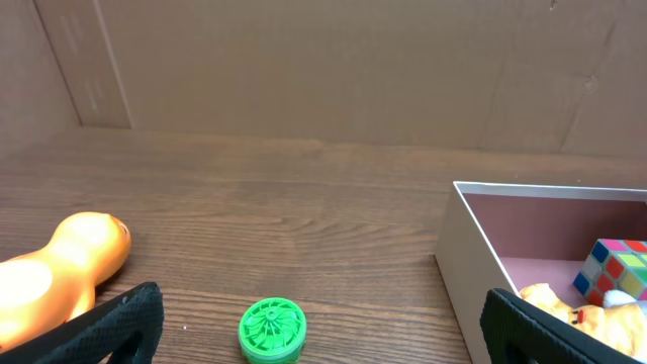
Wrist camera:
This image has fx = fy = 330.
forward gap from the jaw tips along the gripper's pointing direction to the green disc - 10.0 centimetres
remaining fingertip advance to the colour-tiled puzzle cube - 14.7 centimetres
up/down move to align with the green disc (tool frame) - 13.1 centimetres down
